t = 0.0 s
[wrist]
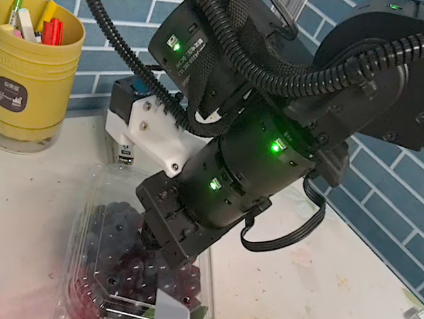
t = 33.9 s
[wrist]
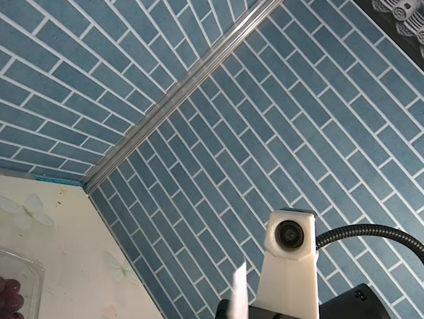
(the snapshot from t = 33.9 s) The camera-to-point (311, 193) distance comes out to 686 mm.
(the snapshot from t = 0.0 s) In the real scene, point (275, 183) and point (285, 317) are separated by 337 mm, point to point.
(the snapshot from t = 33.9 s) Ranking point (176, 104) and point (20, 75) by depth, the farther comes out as point (176, 104).
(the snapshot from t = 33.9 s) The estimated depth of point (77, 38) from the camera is 546 mm.
